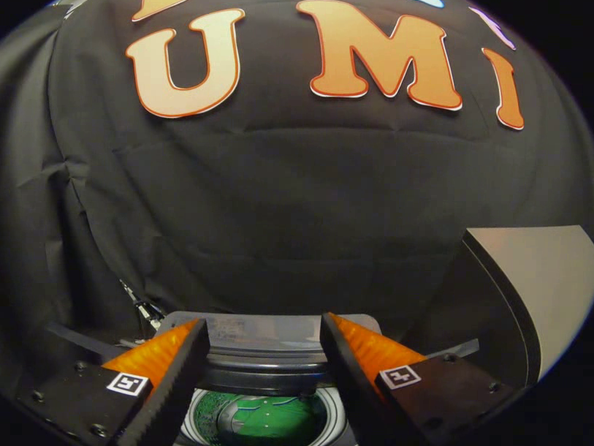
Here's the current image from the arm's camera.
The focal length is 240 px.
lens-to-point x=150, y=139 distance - 0.476 m
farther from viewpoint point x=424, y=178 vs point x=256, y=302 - point x=256, y=302
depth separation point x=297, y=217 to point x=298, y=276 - 0.103 m
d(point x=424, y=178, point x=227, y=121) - 0.499 m
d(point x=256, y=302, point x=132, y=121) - 0.756 m
